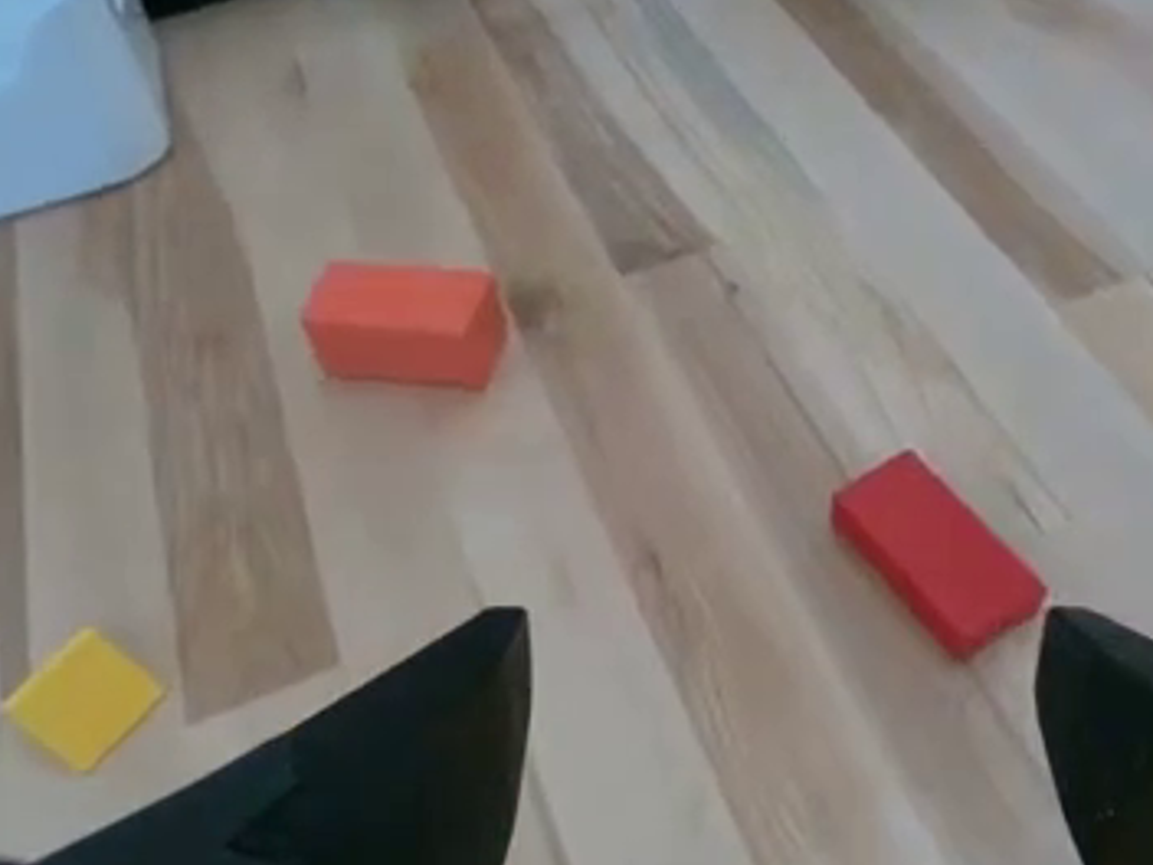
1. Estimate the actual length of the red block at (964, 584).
2.4 inches or so.
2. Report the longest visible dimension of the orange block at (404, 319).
It measures roughly 2.7 inches.
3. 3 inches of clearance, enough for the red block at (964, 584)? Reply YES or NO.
YES
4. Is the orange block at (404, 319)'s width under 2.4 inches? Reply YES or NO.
YES
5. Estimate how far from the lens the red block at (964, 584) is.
It's roughly 11.8 inches from the lens.
